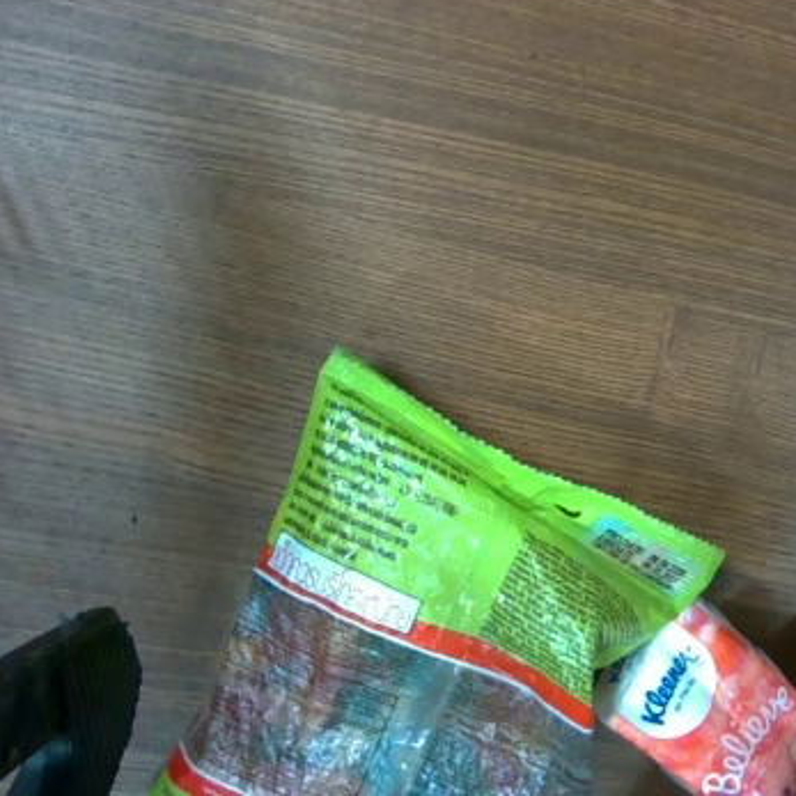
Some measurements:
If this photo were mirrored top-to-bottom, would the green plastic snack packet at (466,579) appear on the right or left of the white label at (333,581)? right
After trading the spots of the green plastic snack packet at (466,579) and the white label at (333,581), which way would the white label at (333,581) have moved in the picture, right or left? right
